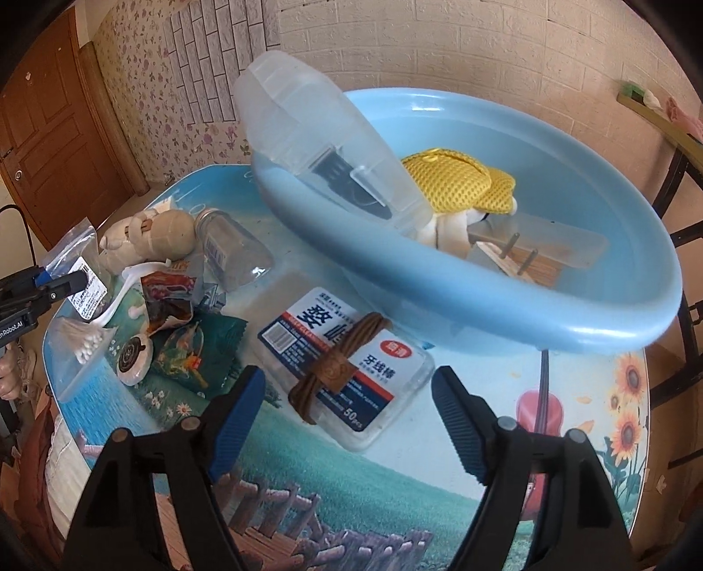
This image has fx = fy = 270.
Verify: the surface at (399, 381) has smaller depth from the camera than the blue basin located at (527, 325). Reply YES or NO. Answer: NO.
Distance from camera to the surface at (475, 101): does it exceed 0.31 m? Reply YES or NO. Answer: NO.
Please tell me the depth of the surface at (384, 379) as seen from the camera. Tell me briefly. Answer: That's 0.106 m.
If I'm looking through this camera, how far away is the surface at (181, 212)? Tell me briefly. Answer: 0.184 m.
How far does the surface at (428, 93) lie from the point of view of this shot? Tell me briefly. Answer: The depth is 0.186 m.
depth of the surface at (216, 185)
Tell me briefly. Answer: I'd say 0.288 m.
